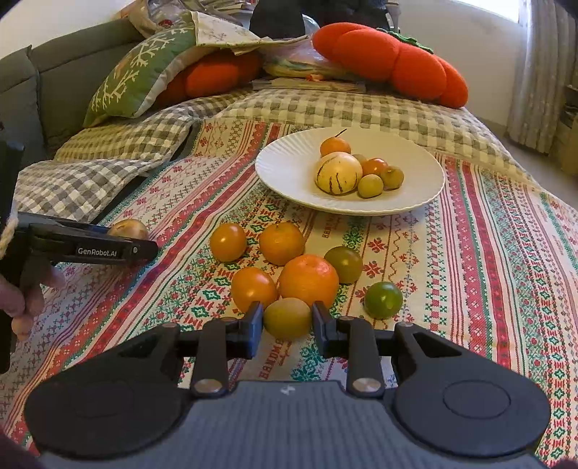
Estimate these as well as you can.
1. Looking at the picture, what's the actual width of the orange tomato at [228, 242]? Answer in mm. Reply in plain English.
The orange tomato at [228, 242]: about 33 mm.
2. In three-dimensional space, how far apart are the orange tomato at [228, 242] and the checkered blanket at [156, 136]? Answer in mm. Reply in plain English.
About 312 mm.
